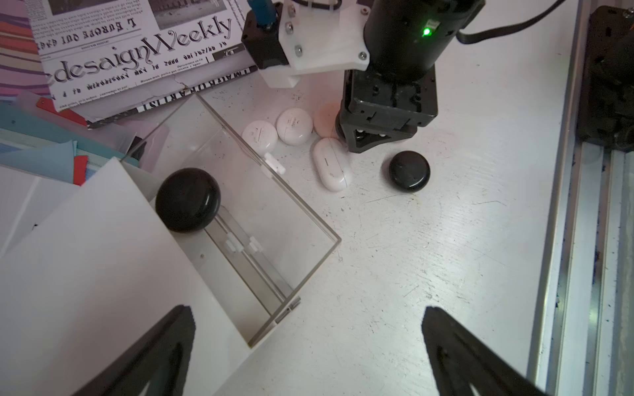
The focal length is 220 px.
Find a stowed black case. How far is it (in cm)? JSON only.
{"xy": [188, 200], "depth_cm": 17.0}
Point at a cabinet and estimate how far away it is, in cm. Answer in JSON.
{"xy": [103, 274], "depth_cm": 13.3}
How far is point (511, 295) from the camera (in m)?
0.232
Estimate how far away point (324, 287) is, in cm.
25.3
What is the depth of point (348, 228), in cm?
26.8
